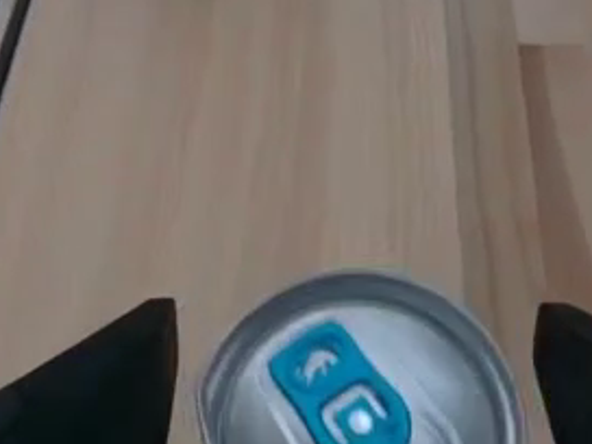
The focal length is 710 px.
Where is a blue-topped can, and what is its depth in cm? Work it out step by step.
Position in the image: (362, 421)
Opposite edges: (203, 436), (523, 436)
Apparent span = 523 - 203 = 320 px
Actual span ~ 4.9 cm
Distance = focal length * actual span / apparent span = 710 * 4.9 / 320 = 10.9 cm
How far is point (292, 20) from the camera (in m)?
0.33
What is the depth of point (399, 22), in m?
0.33
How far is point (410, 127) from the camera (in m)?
0.30
